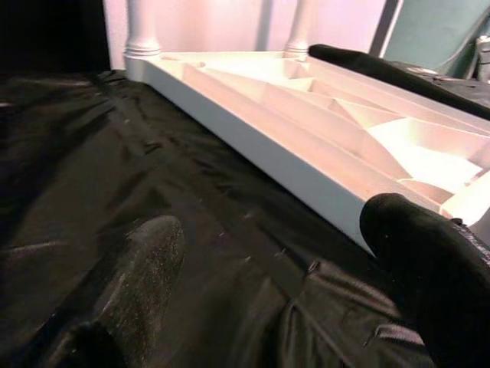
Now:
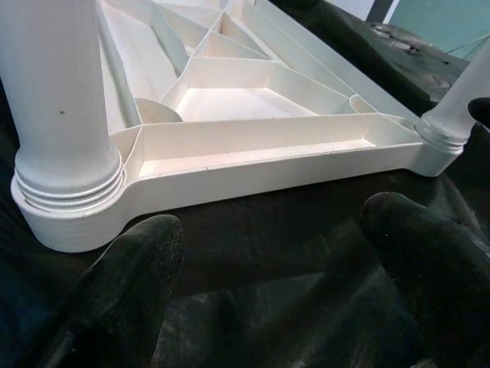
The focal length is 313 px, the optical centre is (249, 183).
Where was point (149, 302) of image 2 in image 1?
on the gripper
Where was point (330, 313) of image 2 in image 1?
out of view
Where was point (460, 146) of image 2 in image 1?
out of view
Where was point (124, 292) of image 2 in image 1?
on the gripper
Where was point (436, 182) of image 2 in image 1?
out of view
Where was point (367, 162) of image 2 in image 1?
out of view
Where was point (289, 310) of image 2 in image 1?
out of view
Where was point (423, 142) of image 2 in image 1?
out of view
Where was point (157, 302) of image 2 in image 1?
on the gripper
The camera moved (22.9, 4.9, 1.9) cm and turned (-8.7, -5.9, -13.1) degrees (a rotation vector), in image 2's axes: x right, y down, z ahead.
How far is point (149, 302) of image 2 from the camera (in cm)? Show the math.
Same point in image 1: it moves with the camera, so can't triangulate
Depth ≈ 7.3 cm
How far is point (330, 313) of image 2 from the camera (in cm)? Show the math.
Same point in image 1: out of view, so can't triangulate
Depth ≈ 18.3 cm
